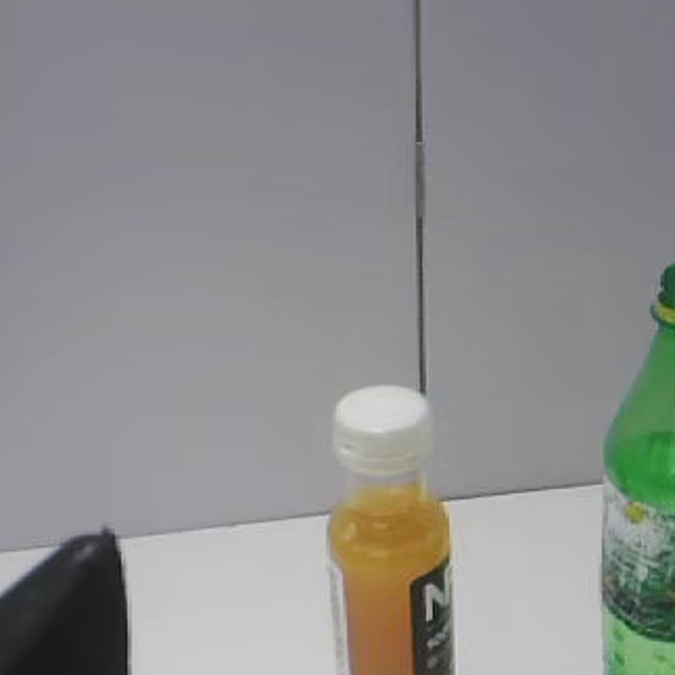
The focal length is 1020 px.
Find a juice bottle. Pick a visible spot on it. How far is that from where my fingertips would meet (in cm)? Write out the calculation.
Where the fingertips would meet: pixel (407, 615), depth ≈ 12.0 cm
Juice bottle: pixel (389, 529), depth ≈ 37.9 cm
Ahead = object depth − fingertip depth = 37.9 − 12.0 = 25.9 cm
Right of the fingertips ≈ -0.2 cm
Down from the fingertips ≈ 3.8 cm
Total distance = √(ahead² + right² + down²) = √(25.9² + (-0.2)² + 3.8²) = 26.2 cm
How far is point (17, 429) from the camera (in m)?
0.581
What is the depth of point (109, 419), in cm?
58.9
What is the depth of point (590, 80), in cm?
56.0
